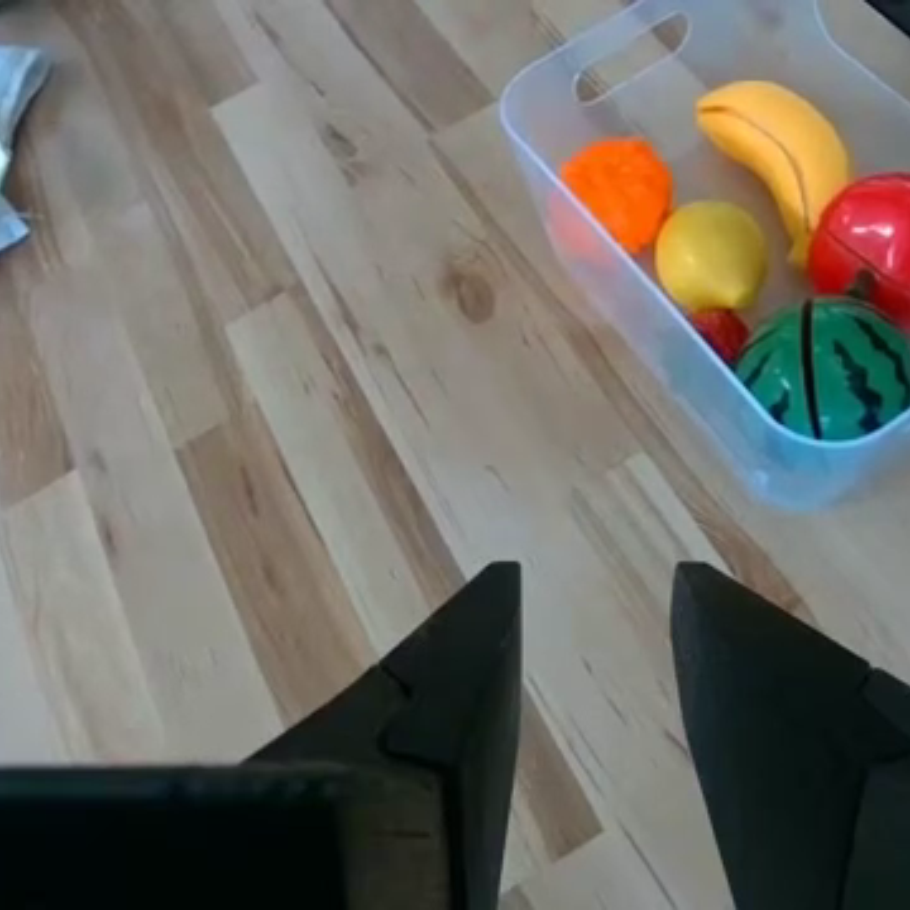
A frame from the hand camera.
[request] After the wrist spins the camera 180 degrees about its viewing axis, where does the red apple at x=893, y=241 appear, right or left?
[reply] Left
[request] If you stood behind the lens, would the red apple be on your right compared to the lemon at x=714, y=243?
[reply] Yes
